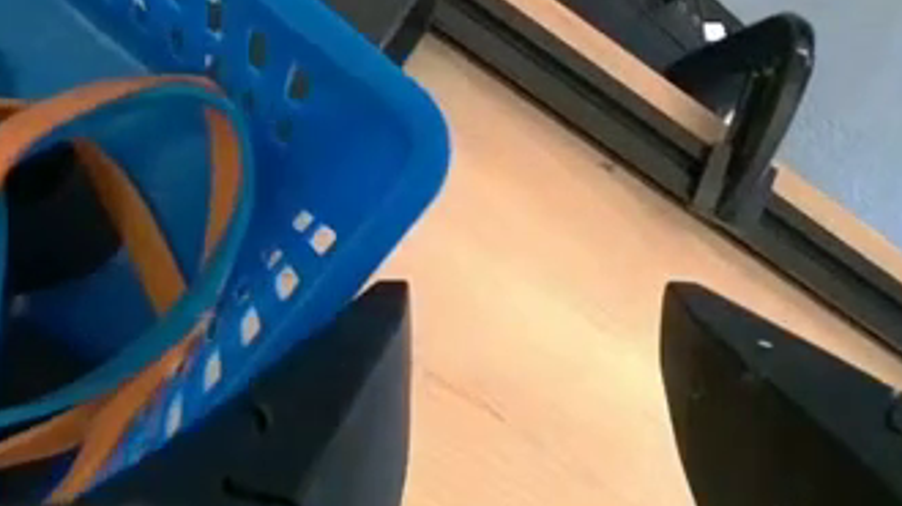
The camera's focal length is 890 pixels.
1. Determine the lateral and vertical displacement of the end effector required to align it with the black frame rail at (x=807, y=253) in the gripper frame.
Right: 116 mm, down: 87 mm
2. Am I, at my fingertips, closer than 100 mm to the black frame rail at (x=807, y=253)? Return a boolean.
False
